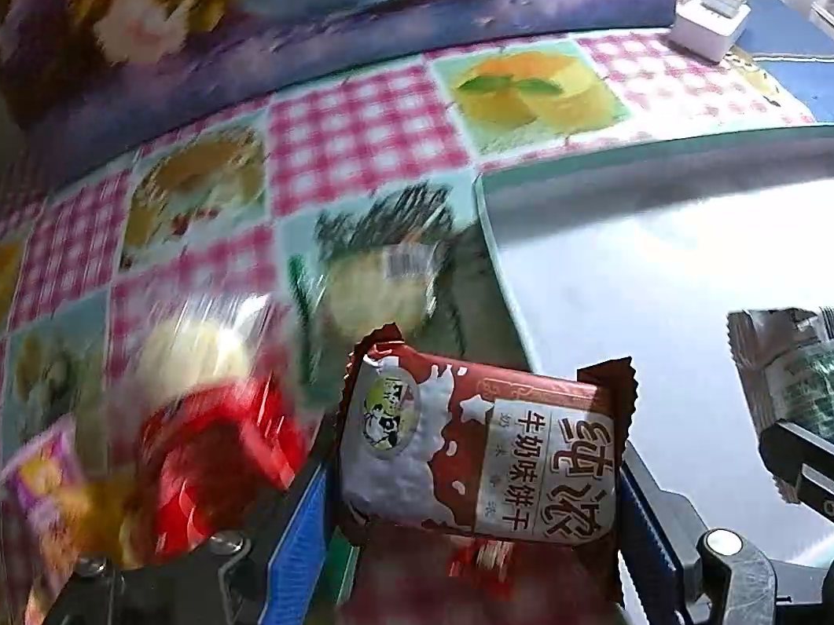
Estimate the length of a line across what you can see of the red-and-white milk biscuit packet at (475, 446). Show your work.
Physical span: about 6.4 cm
Endpoints: (341, 427), (617, 468)
Span in pixels = sqrt((617 - 341)^2 + (468 - 427)^2) = 279 px
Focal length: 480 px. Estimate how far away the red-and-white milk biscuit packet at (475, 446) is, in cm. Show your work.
Distance = focal length * physical span / span in pixels = 480 * 6.4 / 279 = 11.0 cm
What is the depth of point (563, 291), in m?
0.233
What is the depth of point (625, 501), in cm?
9.8
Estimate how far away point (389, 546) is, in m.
0.186
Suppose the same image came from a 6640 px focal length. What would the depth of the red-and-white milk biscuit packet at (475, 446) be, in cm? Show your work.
Distance = focal length * physical span / span in pixels = 6640 * 6.4 / 279 = 152.3 cm
